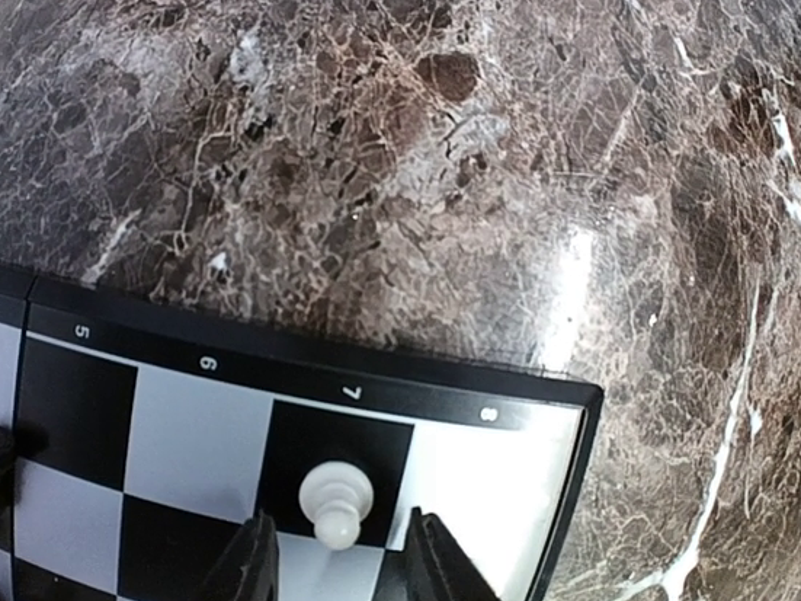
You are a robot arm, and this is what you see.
Q: distance gripper fingertips→the white pawn at (335,496)?
A: 9 mm.
